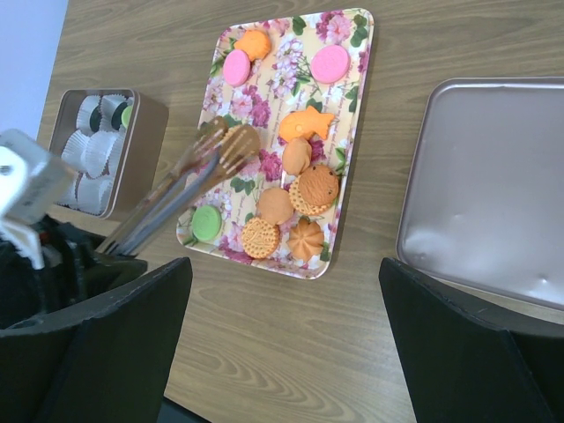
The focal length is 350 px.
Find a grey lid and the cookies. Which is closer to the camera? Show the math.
Grey lid: pixel (493, 194), depth ≈ 29.4 cm
Cookies: pixel (275, 204), depth ≈ 37.1 cm
Compare the depths: 29.4 < 37.1
Closer: grey lid
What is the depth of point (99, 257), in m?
0.262
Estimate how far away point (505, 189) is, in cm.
29.1
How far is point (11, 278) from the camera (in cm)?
21.7
